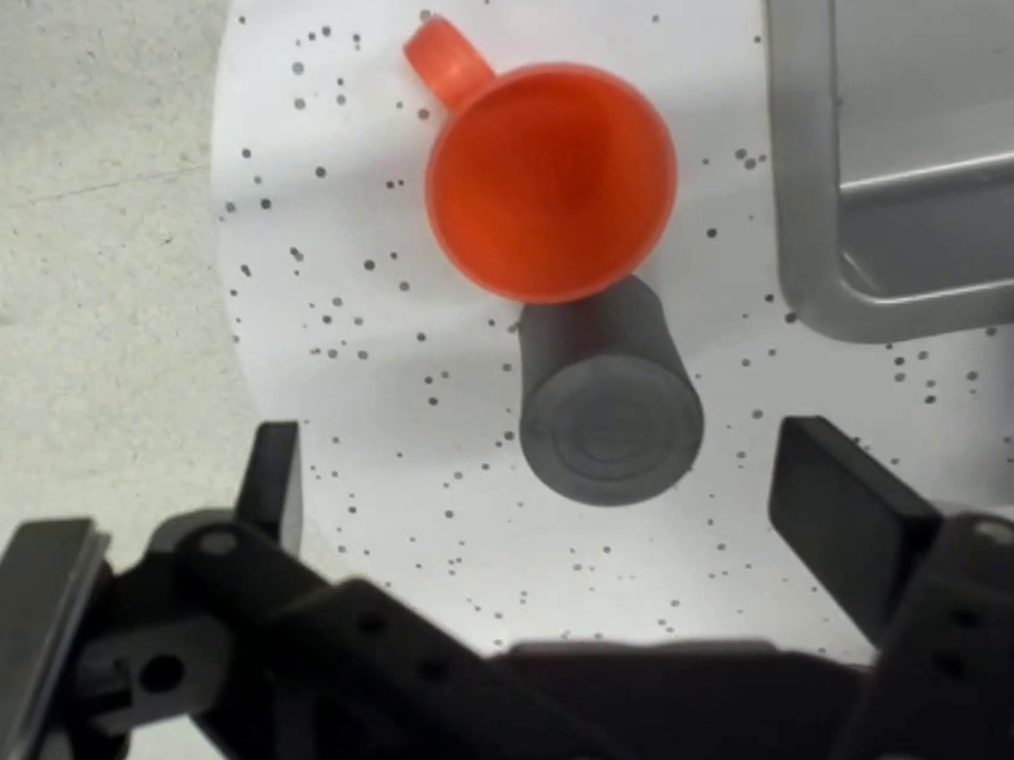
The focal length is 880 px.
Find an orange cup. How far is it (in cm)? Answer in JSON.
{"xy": [550, 186], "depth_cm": 24.2}
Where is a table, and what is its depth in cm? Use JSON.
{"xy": [389, 391], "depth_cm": 28.2}
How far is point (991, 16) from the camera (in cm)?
27.2
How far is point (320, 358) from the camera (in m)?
0.280
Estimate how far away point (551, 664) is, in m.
0.096
